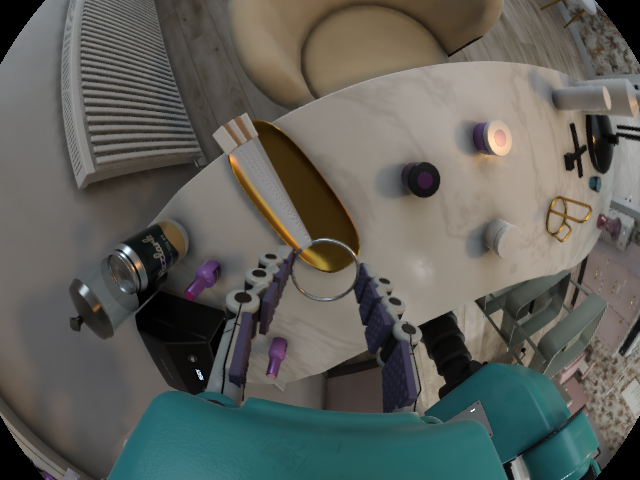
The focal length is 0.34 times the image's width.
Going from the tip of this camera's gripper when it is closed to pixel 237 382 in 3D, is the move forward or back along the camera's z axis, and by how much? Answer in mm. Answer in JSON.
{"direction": "back", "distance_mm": 93}

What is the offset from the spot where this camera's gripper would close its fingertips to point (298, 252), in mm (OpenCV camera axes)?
(-18, -18, 4)

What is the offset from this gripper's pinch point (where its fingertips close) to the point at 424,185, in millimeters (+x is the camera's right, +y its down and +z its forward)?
(109, -86, 67)

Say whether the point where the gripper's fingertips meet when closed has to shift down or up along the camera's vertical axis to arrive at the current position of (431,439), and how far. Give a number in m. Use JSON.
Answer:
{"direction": "down", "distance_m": 0.016}

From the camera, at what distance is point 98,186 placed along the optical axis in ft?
1.25

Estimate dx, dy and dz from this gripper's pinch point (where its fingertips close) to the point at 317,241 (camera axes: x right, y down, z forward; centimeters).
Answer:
(-0.5, -2.6, 0.1)

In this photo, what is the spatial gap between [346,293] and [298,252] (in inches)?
1.87

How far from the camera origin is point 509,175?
225mm

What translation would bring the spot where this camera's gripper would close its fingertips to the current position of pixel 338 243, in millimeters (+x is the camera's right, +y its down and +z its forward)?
(9, -25, 1)

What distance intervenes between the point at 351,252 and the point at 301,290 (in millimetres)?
47

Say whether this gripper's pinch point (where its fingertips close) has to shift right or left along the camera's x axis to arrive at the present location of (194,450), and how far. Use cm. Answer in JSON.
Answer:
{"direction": "left", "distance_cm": 2.4}

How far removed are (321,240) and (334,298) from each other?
0.05 meters

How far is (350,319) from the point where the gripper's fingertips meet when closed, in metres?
0.21

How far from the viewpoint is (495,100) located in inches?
7.39

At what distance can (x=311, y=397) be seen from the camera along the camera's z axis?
1108mm

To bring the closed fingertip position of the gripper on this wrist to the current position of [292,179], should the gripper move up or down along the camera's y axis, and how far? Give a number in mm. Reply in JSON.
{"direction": "up", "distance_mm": 98}

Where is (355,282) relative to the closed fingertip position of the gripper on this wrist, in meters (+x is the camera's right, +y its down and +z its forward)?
(0.023, 0.004, 0.010)

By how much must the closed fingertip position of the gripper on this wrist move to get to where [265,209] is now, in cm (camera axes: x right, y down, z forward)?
(-7.0, -6.5, 11.5)

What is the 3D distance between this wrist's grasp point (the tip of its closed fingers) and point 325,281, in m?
0.16

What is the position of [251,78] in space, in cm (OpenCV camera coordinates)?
(-10.1, -23.7, 25.2)
